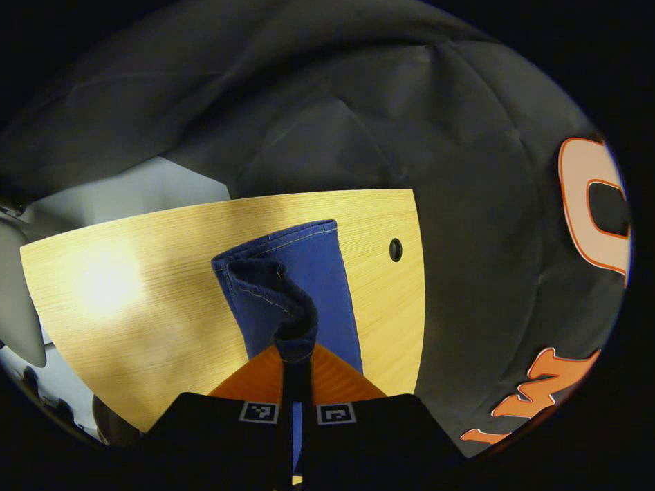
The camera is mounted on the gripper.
Looking through the camera, the light wooden table seen at column 146, row 301 is about 6 inches away.
Along the camera's viewing axis, point column 171, row 299 is 7 inches out.
The scene depth at point column 338, row 285 is 13 inches.
